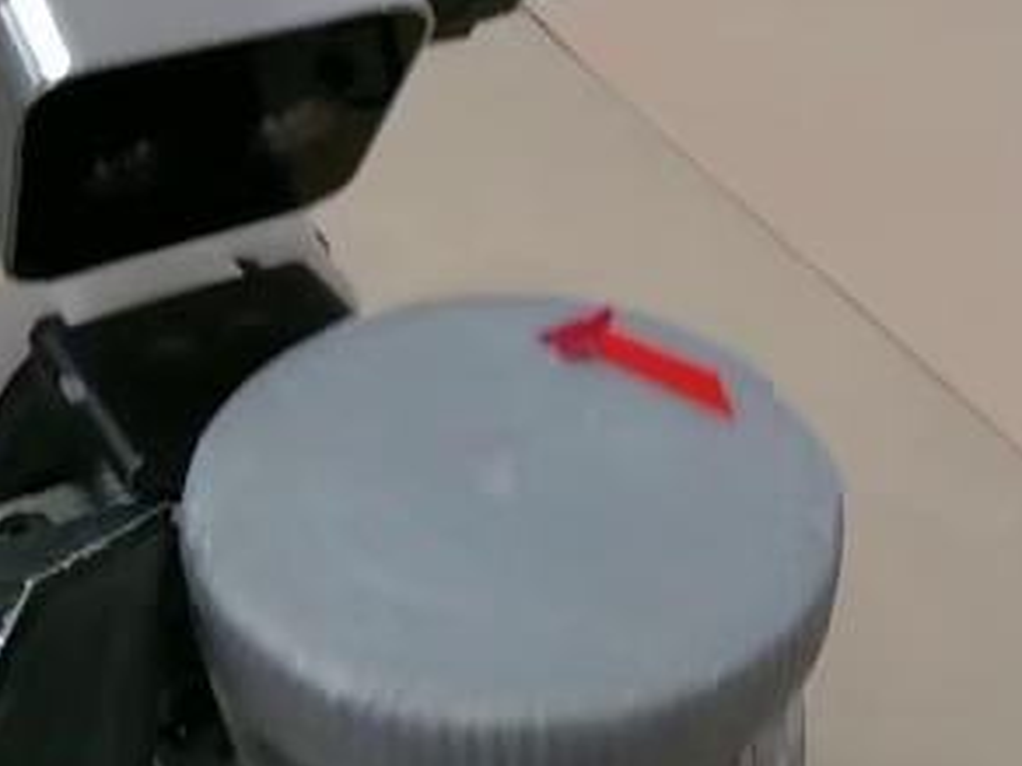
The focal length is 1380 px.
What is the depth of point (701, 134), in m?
0.544
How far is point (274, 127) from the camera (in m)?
0.136
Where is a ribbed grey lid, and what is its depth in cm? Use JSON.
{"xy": [512, 522], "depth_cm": 9.6}
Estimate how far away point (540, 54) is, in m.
0.604
